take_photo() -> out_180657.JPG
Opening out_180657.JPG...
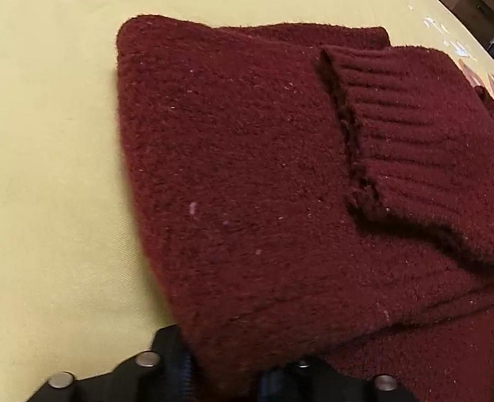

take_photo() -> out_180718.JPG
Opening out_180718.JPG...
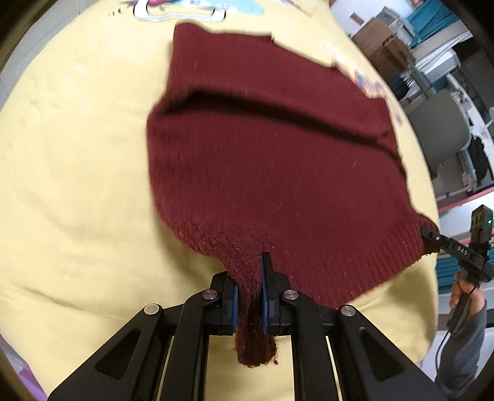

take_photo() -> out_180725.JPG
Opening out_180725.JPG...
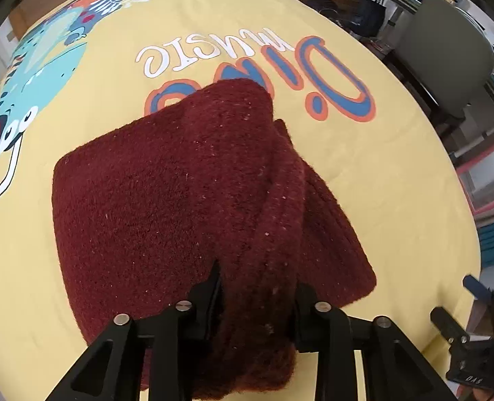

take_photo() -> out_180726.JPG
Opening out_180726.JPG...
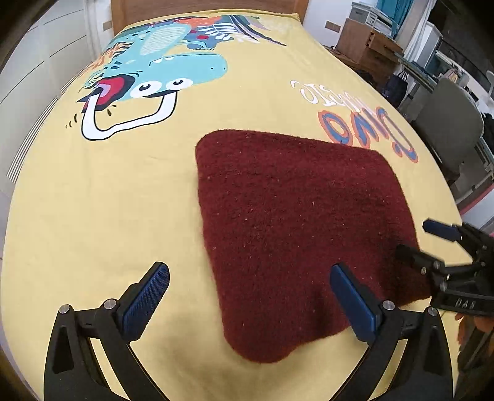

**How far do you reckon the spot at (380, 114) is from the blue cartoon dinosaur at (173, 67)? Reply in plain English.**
Around 0.654 m.

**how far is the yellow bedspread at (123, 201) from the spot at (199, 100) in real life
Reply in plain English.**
The distance is about 0.248 m.

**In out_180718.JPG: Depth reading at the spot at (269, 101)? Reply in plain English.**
I'd say 0.224 m.

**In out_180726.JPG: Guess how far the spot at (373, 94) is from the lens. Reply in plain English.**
Estimated at 0.541 m.

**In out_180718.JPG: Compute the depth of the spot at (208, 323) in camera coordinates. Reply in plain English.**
0.069 m.

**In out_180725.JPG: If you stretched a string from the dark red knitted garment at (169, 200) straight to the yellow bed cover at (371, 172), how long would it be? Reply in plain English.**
Just about 0.233 m.

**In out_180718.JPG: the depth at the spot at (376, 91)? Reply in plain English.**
Maybe 0.497 m.

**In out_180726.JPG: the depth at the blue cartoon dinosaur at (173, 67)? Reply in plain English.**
Around 0.422 m.

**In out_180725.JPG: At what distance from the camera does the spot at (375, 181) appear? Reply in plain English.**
0.232 m.

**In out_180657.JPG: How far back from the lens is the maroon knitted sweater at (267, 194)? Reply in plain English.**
0.113 m, roughly.

